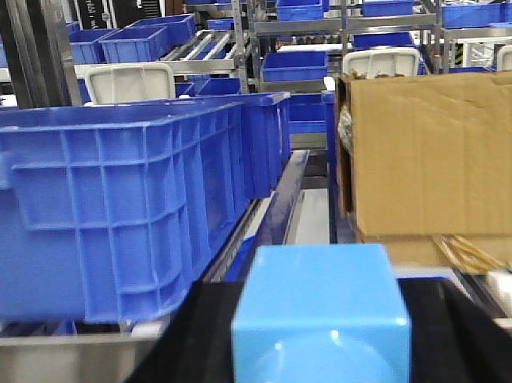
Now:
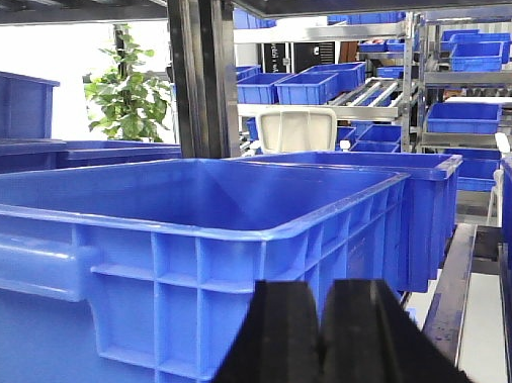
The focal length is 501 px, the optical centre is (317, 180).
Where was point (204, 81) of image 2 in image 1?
[35, 39]
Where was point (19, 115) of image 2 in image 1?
out of view
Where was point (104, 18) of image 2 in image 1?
out of view
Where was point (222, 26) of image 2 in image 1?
out of view
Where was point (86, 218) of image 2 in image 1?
[3, 129]
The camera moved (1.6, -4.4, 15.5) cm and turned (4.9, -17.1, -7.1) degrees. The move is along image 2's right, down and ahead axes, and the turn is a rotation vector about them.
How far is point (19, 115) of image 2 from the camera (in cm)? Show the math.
Same point in image 1: out of view, so can't triangulate
Estimated depth ~ 121.7 cm
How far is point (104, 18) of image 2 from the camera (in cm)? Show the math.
Same point in image 1: out of view, so can't triangulate
Estimated depth ~ 118.3 cm
